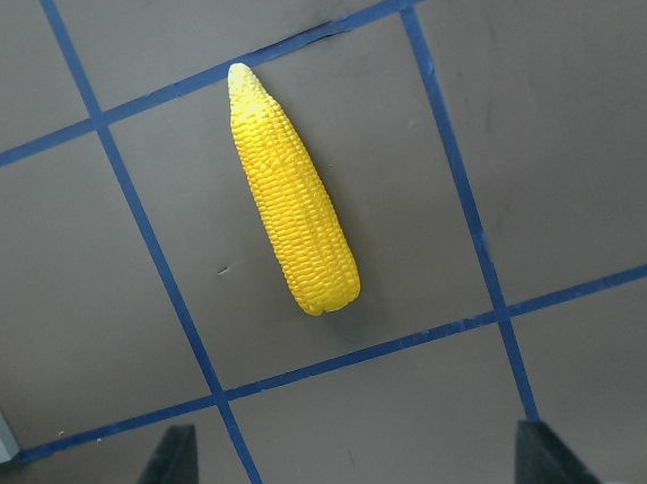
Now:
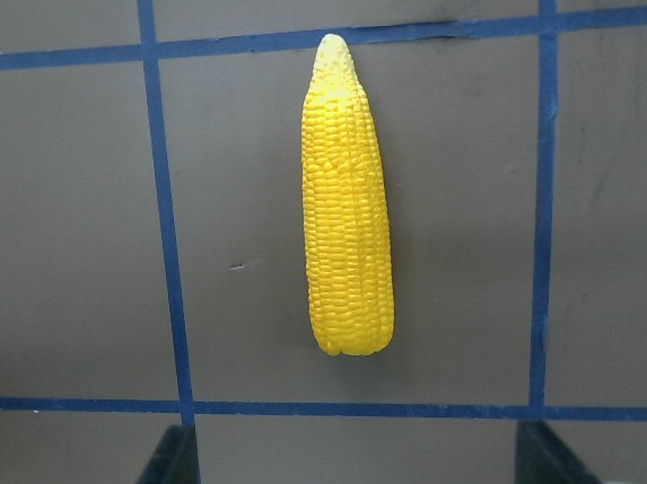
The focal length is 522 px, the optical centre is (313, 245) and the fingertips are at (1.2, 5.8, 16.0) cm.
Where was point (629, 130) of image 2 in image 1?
[498, 64]
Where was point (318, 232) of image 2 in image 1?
[273, 221]
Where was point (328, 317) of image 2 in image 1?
[302, 286]
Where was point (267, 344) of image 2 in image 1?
[265, 325]
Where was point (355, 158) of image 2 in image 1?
[282, 154]
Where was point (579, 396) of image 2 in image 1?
[533, 289]
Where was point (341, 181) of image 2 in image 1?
[277, 175]
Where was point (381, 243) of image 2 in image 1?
[325, 214]
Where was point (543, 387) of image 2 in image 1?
[500, 291]
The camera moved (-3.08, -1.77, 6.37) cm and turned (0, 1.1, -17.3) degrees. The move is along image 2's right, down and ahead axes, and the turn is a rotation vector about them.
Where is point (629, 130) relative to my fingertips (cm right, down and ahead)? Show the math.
In image 1: (498, 64)
Lens distortion: small
With the camera's turn undone = (498, 64) rotated by (0, -1.1, 17.3) degrees = (532, 127)
Disparity in x = 532 - 629 = -97 px
Pixels from centre = 532 - 313 = 219 px
Depth = (focal length * move right - pixels from centre * move ahead) / disparity = (522 * (-3.08) - 219 * 6.37) / (-97) = (-1607.76 - 1395.03) / (-97) = -3002.79 / (-97) = 31.0 cm
Right of the camera = (x - centre x) * depth / focal length = (629 - 313) * 31.0 / 522 = 18.8 cm
Down from the camera = (y - centre y) * depth / focal length = (130 - 245) * 31.0 / 522 = -6.8 cm
Offset = (right, down, depth) - fingertips = (18.8, -6.8, 31.0) - (1.2, 5.8, 16.0) = (17.6, -12.6, 15.0) cm
Would closing now pinch that exact spot? no
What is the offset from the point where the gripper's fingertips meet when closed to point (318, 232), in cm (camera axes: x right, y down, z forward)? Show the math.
In image 1: (273, 221)
Lens distortion: small
With the camera's turn undone = (273, 221) rotated by (0, -1.1, 17.3) degrees = (272, 209)
Disparity in x = 272 - 318 = -46 px
Pixels from centre = 272 - 313 = -41 px
Depth = (focal length * move right - pixels from centre * move ahead) / disparity = (522 * (-3.08) - (-41) * 6.37) / (-46) = (-1607.76 - (-261.17)) / (-46) = -1346.59 / (-46) = 29.3 cm
Right of the camera = (x - centre x) * depth / focal length = (318 - 313) * 29.3 / 522 = 0.3 cm
Down from the camera = (y - centre y) * depth / focal length = (232 - 245) * 29.3 / 522 = -0.7 cm
Offset = (right, down, depth) - fingertips = (0.3, -0.7, 29.3) - (1.2, 5.8, 16.0) = (-0.9, -6.5, 13.3) cm
Would closing now pinch that exact spot? no
